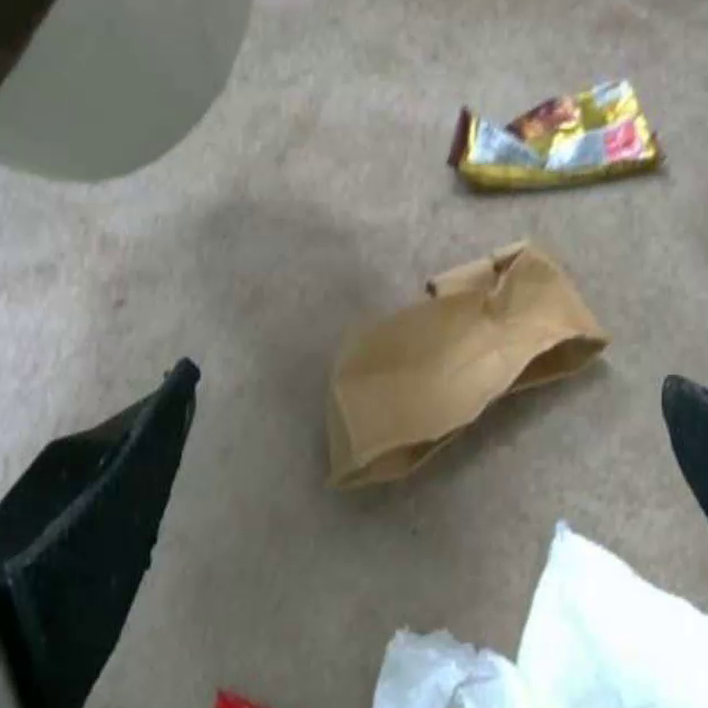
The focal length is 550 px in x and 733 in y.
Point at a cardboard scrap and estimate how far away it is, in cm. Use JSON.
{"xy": [502, 327], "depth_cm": 35.3}
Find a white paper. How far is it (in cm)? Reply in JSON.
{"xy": [621, 665], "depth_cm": 27.9}
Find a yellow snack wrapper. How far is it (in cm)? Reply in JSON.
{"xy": [588, 137], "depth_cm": 48.8}
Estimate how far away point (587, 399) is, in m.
0.37
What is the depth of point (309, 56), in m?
0.57
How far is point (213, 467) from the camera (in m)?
0.34
